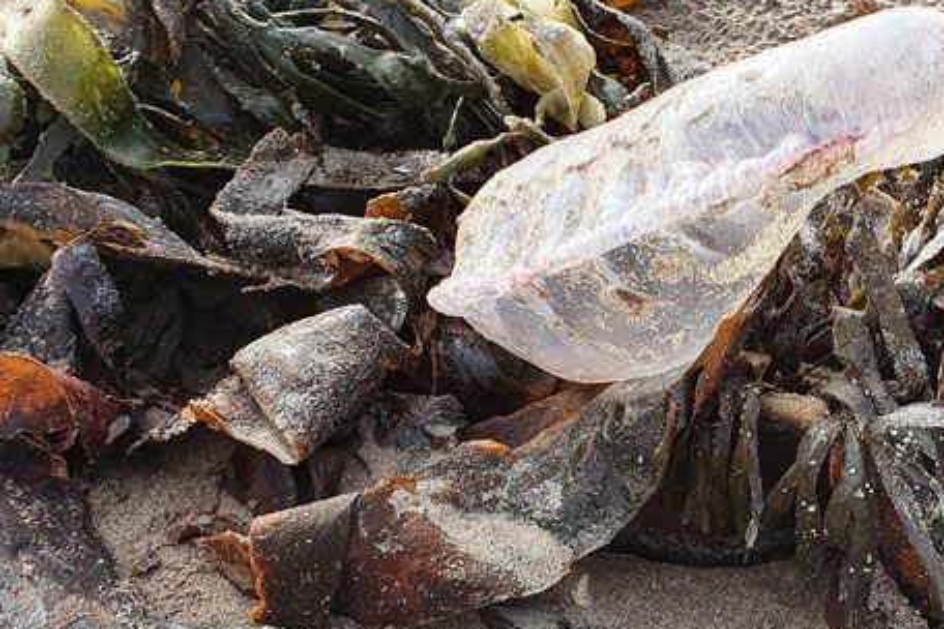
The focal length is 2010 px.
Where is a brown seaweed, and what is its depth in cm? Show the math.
Pixel: (466, 518)
Edges: (255, 613), (673, 427)
Size in pixels = sqrt((673 - 255)^2 + (613 - 427)^2) = 458 px
Actual size: about 11.5 cm
Depth = focal length * actual size / size in pixels = 2010 * 11.5 / 458 = 50.5 cm
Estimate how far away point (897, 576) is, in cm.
51.4
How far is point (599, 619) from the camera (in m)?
0.516
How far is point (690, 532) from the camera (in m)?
0.532
